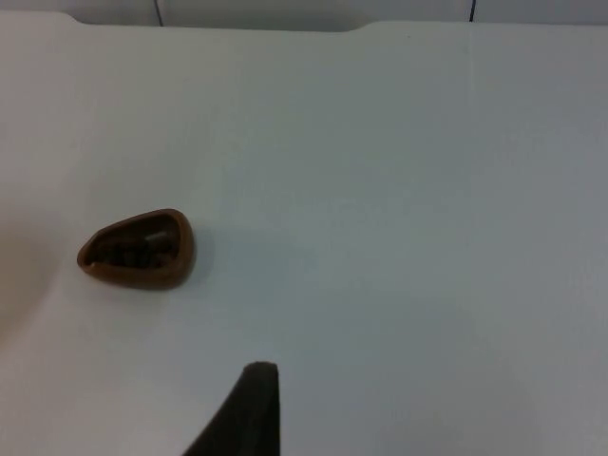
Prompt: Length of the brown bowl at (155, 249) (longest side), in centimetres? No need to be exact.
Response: 9

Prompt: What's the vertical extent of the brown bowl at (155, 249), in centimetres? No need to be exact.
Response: 2

